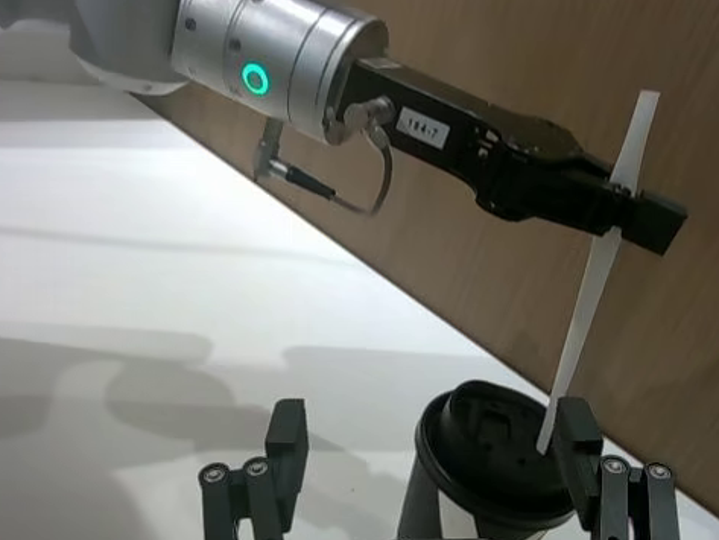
Quick one: pixel x=655, y=520 or pixel x=385, y=479, which is farther out from the camera?
Answer:
pixel x=385, y=479
Quick one: pixel x=219, y=478 or pixel x=268, y=8, which is farther out from the camera?
Answer:
pixel x=268, y=8
Quick one: pixel x=108, y=539 or pixel x=437, y=123, which is farther out from the camera?
Answer:
pixel x=108, y=539
i need the depth for pixel x=485, y=333
Answer:
567 millimeters
